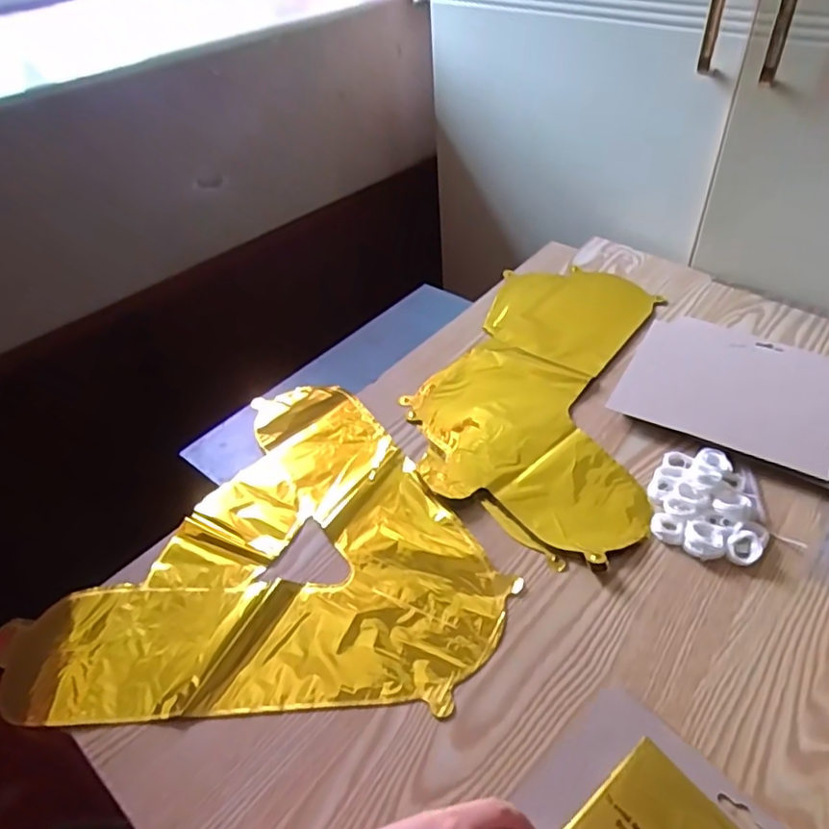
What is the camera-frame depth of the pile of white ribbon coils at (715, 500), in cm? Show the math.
Opposite edges: (651, 518), (766, 519)
True span across the view: about 9.5 cm
Span in the image = sqrt((766 - 651)^2 + (519 - 518)^2) = 115 px
Focal length: about 610 px
Depth = focal length * true span / span in the image = 610 * 9.5 / 115 = 50.4 cm
